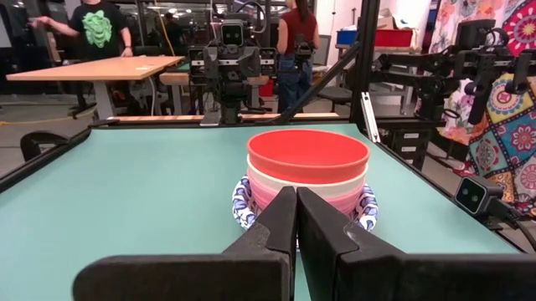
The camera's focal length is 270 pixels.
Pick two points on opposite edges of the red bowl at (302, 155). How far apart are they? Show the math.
Real size ≈ 13.3 cm
Edges: (249, 153), (367, 159)
Size in pixels = √((367 - 249)² + (159 - 153)²) = 118 px
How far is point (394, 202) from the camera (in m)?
0.440
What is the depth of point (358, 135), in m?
0.749
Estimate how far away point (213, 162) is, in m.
0.558
